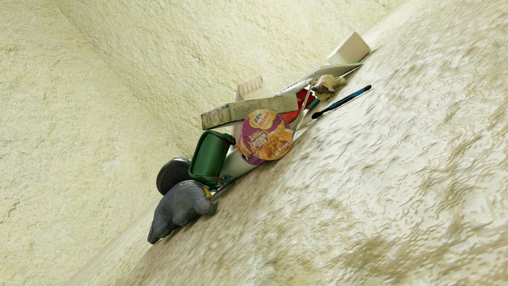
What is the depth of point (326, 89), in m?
1.00
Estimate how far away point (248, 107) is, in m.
0.86
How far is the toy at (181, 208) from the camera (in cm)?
88.8
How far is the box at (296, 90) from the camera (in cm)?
107.4
